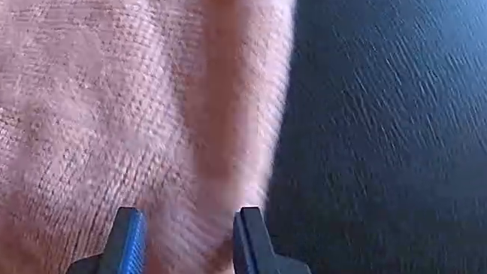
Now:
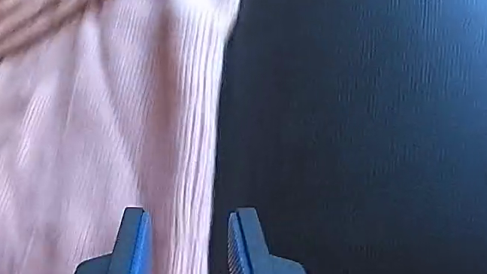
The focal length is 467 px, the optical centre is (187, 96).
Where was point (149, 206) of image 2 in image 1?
[192, 104]
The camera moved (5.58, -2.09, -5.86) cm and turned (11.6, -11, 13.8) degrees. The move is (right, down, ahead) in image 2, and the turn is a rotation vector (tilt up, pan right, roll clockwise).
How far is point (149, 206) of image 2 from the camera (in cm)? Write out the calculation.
Match in image 1: (192, 104)
Lens distortion: small
Without the rotation = (192, 104) rotated by (-11.6, 11, -13.8) degrees = (297, 188)
Disparity in x = 297 - 149 = 148 px
Pixels from centre = 297 - 187 = 110 px
Depth = (focal length × move right - pixels from centre × move ahead) / disparity = (467 × 5.58 - 110 × (-5.86)) / 148 = (2605.86 - (-644.6)) / 148 = 3250.46 / 148 = 22.0 cm
